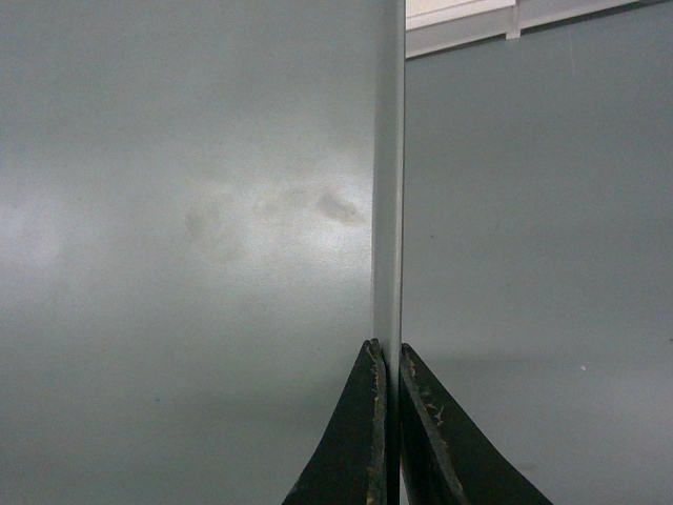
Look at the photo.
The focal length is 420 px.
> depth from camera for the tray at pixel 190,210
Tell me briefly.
Roughly 12.5 cm from the viewpoint.
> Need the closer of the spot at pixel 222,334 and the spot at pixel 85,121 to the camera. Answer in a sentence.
It's the spot at pixel 222,334.
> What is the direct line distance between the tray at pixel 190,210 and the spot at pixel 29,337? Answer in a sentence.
It's about 6.5 cm.
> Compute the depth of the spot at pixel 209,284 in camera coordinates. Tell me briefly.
About 12.0 cm.
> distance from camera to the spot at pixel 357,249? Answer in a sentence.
It's about 11.2 cm away.
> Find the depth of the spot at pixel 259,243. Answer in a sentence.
Its depth is about 11.9 cm.
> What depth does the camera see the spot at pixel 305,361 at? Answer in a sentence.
It's 11.1 cm away.
